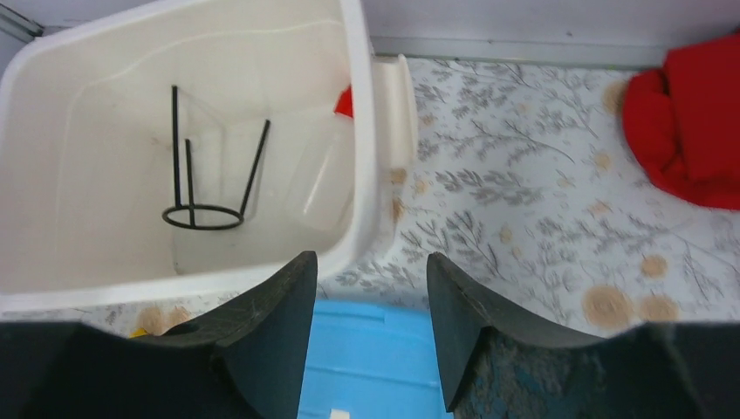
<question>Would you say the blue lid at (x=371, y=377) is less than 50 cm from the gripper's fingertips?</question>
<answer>Yes</answer>
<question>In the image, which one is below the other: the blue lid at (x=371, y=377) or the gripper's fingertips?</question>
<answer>The blue lid at (x=371, y=377)</answer>
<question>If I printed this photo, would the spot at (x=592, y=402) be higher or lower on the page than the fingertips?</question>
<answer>Lower</answer>
